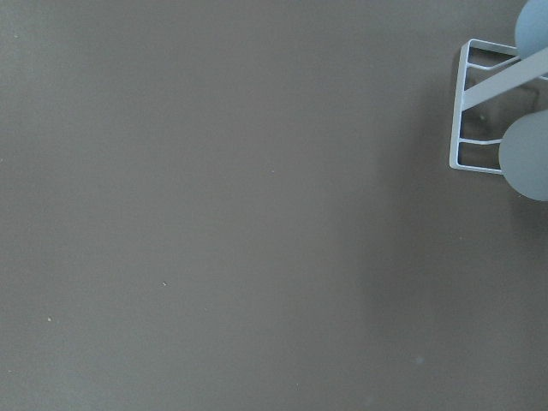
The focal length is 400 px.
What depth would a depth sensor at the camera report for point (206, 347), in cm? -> Approx. 38 centimeters.
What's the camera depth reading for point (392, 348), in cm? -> Approx. 40 centimeters.
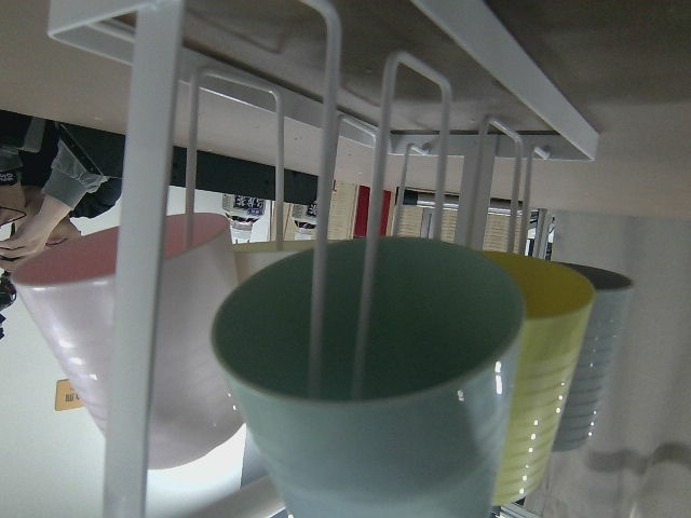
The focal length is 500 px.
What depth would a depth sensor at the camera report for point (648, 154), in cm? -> Approx. 30 centimeters.
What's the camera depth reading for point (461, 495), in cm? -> Approx. 11 centimeters.
